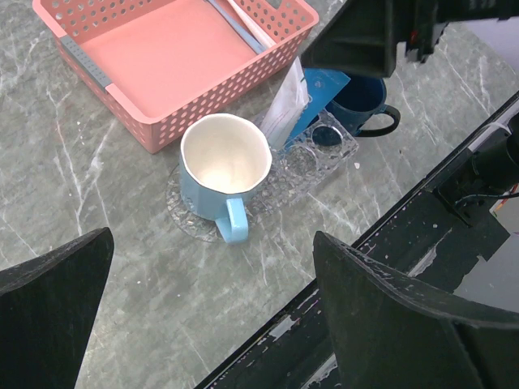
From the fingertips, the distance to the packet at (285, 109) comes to two hundred three millimetres.
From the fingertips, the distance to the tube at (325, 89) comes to two hundred fifty-one millimetres.
